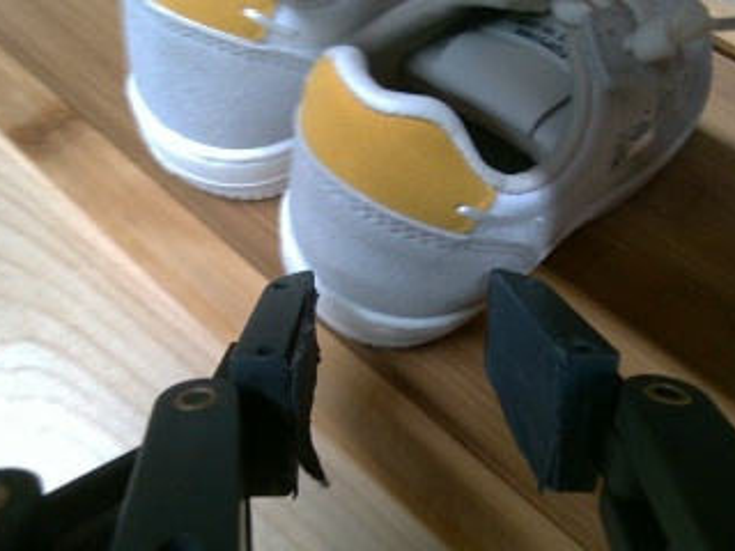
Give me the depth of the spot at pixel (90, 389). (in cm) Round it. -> 13
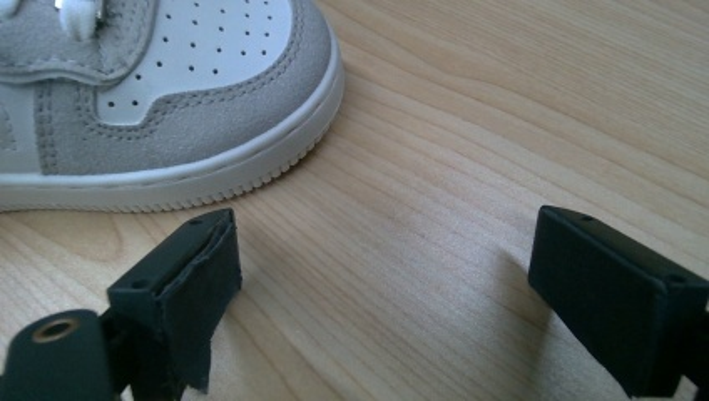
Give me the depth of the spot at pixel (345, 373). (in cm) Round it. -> 9
